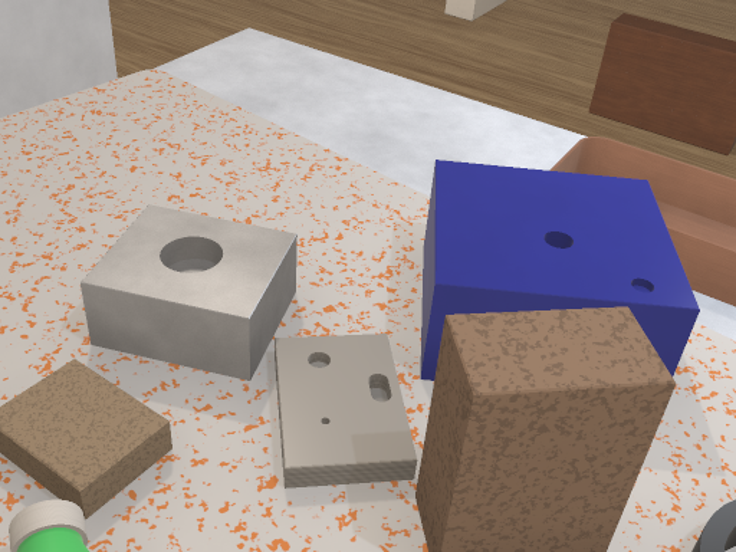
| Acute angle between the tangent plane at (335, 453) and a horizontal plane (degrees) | 0 |
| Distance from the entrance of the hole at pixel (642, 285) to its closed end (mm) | 5 |
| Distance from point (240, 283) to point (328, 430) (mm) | 99 |
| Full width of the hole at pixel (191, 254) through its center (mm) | 36 |
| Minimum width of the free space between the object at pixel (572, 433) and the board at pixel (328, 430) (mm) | 11 |
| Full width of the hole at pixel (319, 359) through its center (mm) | 13 |
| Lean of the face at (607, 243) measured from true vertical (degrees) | 90 |
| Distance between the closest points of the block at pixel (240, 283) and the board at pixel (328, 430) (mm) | 7 |
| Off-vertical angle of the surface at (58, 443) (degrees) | 90 |
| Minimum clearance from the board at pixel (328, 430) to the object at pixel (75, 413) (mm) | 55 |
